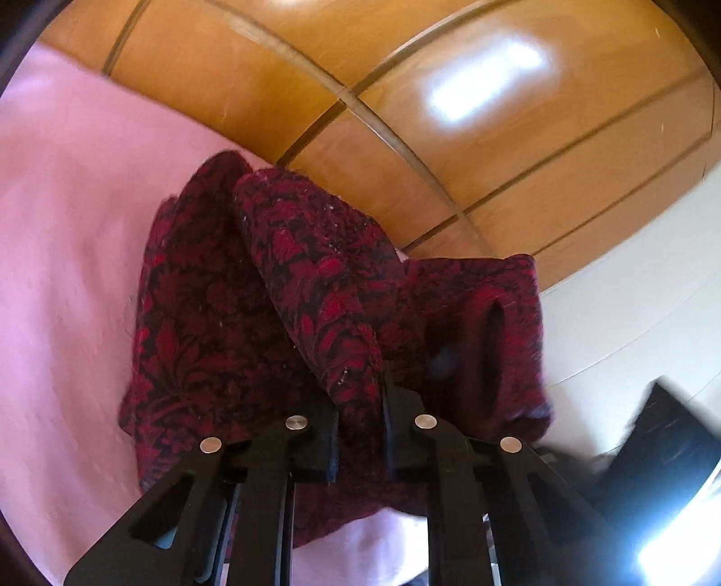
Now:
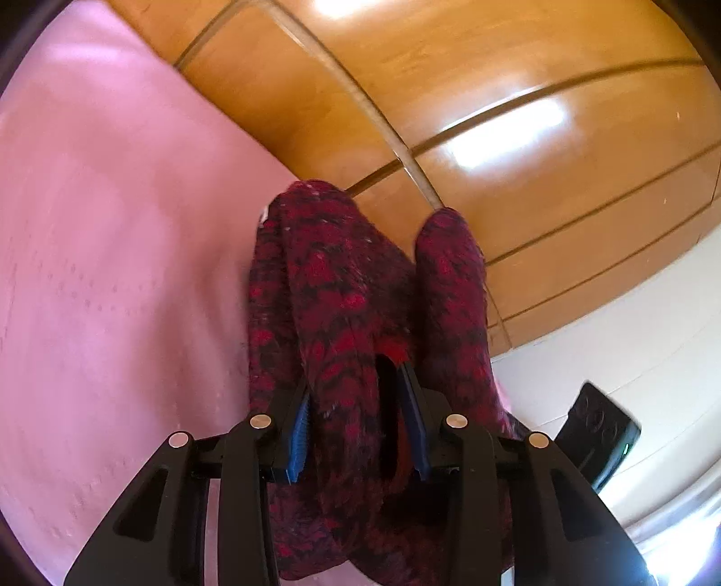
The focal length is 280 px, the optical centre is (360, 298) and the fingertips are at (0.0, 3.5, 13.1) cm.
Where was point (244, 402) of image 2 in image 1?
[125, 358]
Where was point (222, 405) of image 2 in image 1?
[100, 361]
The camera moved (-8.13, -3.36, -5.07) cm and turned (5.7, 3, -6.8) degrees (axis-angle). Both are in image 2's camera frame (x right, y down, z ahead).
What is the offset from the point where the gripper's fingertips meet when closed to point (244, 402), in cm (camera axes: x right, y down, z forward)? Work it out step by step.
Match in image 1: (125, 358)
Lens distortion: too large to triangulate
Depth by eye ≈ 16.5 cm
Right of the camera ≈ -7.7 cm
Down from the camera ≈ 6.9 cm
From the fingertips = (right, down, depth) - fingertips = (-7.7, 6.9, 16.5) - (0.0, 3.5, 13.1) = (-7.7, 3.4, 3.4) cm
Would the fingertips close on that exact spot? no
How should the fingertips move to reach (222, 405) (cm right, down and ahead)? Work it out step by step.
Match in image 1: (100, 361)
Lens distortion: too large to triangulate
Depth by eye ≈ 15.0 cm
Right of the camera ≈ -8.7 cm
Down from the camera ≈ 6.7 cm
From the fingertips = (right, down, depth) - fingertips = (-8.7, 6.7, 15.0) - (0.0, 3.5, 13.1) = (-8.7, 3.2, 1.9) cm
Would the fingertips close on that exact spot? no
